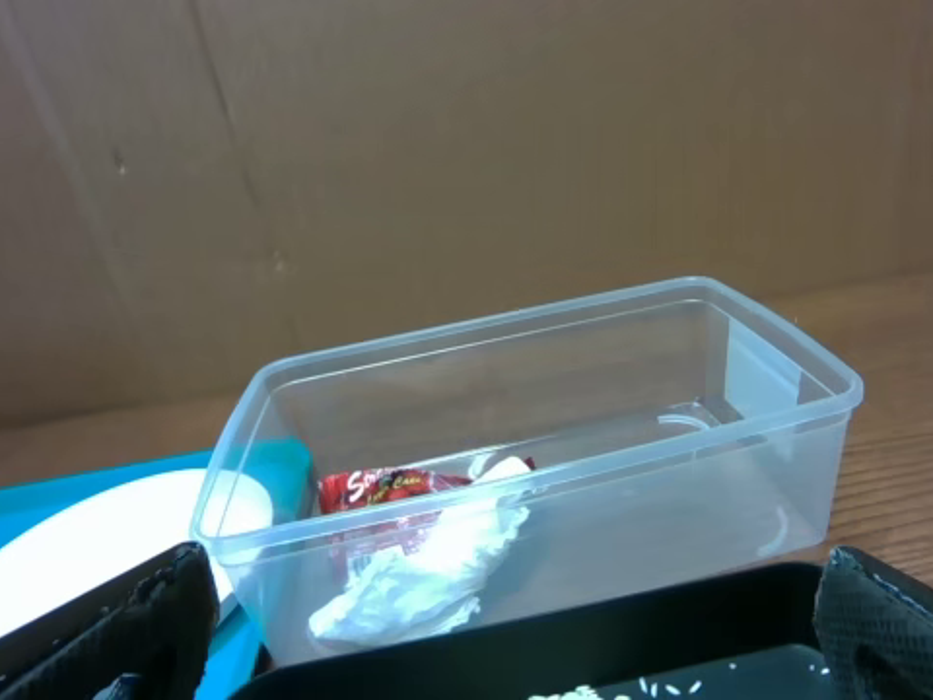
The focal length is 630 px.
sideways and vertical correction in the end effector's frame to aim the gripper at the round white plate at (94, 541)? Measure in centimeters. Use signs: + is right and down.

-27.9, 21.7

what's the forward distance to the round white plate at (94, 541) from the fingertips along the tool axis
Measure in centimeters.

24.8

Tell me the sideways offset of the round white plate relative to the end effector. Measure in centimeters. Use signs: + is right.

-27.9

